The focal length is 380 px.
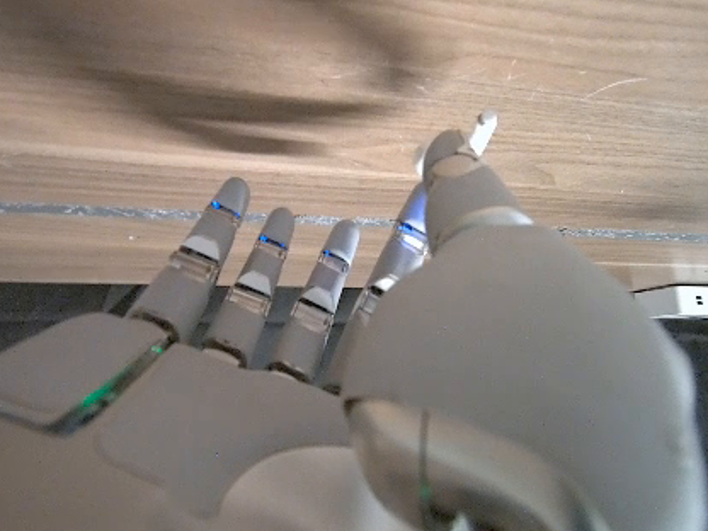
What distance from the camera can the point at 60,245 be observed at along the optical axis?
12.30 inches

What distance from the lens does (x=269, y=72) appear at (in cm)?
15.1

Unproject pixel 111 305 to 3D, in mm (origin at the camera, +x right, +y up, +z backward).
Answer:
(-348, -53, -499)

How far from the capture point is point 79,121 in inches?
6.44

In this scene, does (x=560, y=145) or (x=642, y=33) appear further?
(x=560, y=145)

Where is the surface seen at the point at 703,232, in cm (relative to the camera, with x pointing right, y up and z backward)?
(33.1, 2.7, -41.1)

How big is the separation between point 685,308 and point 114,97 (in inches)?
33.86

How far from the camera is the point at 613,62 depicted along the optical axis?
0.169 metres

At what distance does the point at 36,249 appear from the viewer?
31.6cm

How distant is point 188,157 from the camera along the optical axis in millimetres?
201

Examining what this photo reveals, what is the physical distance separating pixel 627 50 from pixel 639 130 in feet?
0.234

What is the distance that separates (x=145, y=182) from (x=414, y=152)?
162 millimetres

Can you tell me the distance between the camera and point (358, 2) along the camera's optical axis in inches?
5.04

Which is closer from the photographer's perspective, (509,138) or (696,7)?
(696,7)

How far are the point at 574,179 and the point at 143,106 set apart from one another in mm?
260

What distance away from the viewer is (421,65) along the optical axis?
0.157 meters

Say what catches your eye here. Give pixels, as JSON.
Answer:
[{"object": "small white airpod", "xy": [485, 128]}]

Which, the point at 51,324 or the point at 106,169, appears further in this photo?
the point at 51,324
